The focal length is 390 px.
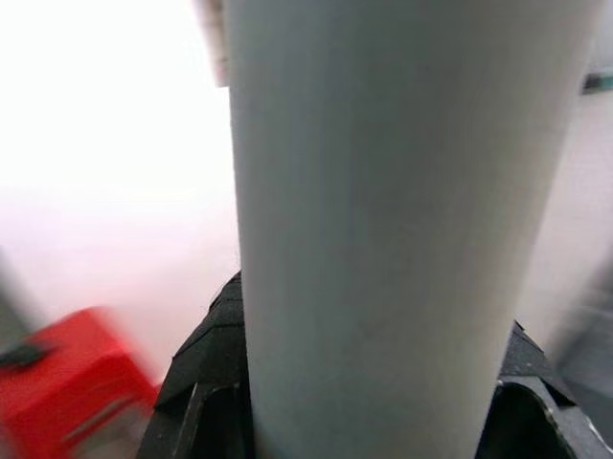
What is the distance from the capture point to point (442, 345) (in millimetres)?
56

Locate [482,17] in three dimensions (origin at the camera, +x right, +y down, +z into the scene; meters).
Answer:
(0.021, -0.025, 0.045)

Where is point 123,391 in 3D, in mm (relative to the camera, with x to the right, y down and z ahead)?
(-389, 354, 817)

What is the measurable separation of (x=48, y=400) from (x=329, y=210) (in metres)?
0.929

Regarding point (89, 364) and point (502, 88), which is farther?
point (89, 364)

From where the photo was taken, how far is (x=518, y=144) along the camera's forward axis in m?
0.050

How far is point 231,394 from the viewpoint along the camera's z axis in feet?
0.199

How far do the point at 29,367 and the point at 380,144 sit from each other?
100.3 cm

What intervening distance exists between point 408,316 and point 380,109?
0.093ft

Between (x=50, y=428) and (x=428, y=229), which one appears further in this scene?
(x=50, y=428)

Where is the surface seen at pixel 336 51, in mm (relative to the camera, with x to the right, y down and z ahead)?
(4, -21, 47)

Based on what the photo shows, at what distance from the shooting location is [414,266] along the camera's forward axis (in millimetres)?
52

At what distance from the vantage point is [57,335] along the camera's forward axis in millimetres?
858

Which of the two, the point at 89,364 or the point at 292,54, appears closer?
the point at 292,54

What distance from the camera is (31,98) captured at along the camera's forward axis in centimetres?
78.6

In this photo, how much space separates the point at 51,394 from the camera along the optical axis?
29.59 inches

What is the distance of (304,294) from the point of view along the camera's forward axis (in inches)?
2.22

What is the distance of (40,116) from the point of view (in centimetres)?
80.2
